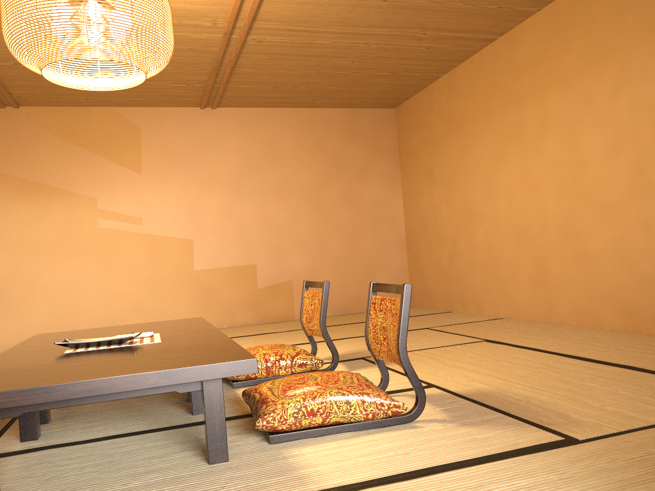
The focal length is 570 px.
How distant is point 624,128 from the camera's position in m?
3.79

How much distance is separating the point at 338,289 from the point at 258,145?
194 centimetres

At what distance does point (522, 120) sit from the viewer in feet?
15.7

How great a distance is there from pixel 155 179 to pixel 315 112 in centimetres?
204

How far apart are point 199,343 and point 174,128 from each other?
14.6ft

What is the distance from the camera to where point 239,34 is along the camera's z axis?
14.6ft

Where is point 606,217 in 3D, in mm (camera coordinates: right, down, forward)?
(1968, -276, 3998)

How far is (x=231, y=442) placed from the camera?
2153mm

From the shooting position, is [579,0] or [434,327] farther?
[434,327]

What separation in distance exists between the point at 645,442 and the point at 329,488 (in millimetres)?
1025

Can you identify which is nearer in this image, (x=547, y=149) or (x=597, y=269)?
(x=597, y=269)

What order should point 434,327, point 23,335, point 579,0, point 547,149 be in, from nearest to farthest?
1. point 579,0
2. point 547,149
3. point 434,327
4. point 23,335

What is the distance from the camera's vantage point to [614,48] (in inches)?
151

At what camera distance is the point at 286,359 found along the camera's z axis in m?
3.21

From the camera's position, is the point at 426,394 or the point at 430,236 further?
the point at 430,236

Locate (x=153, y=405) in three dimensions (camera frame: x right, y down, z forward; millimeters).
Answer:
(-880, 752, 2863)

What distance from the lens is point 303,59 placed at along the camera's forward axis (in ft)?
16.9

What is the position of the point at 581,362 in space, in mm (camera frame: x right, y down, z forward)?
(1376, 570, 3070)

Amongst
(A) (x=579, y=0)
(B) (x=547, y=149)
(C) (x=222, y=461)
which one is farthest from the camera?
(B) (x=547, y=149)

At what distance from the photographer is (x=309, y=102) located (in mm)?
6544

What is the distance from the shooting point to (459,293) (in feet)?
19.6

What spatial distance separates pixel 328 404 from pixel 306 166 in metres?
4.89

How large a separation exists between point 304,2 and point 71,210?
11.3 feet
